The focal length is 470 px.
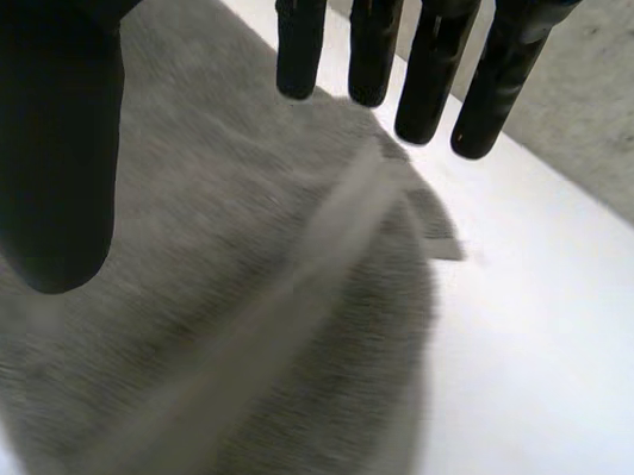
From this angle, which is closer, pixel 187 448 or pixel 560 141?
pixel 187 448

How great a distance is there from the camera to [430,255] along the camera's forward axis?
324 millimetres

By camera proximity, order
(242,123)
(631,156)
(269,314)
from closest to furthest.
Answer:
(269,314)
(242,123)
(631,156)

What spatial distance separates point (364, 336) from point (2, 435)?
160mm

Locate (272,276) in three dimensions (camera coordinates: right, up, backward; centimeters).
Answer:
(-2.4, -2.1, -24.5)

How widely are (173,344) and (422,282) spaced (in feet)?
0.539

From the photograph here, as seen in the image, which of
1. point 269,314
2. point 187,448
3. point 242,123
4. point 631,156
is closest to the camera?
point 187,448

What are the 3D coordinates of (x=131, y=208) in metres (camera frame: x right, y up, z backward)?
(-0.095, 0.015, -0.235)

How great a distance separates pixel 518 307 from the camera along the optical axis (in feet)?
1.077

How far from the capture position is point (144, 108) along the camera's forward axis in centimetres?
29.2

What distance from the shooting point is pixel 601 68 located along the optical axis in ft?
1.888

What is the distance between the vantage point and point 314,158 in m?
0.340

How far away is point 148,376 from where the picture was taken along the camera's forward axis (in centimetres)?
18.1

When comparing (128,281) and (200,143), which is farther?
(200,143)

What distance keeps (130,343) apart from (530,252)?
335mm

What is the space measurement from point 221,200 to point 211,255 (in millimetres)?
44

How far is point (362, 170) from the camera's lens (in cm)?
35.8

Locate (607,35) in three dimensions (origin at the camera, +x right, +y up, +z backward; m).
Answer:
(0.338, 0.237, -0.563)

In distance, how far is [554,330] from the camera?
32.8 centimetres

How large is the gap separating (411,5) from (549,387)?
1.911 ft

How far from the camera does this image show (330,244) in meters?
0.284

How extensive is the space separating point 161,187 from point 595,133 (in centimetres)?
56.0
